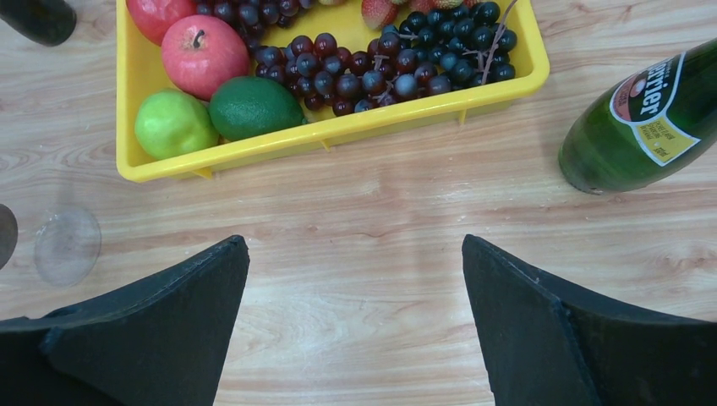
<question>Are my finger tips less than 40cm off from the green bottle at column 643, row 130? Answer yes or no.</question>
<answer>Yes</answer>
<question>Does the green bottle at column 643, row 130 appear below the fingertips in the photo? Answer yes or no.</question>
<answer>No</answer>
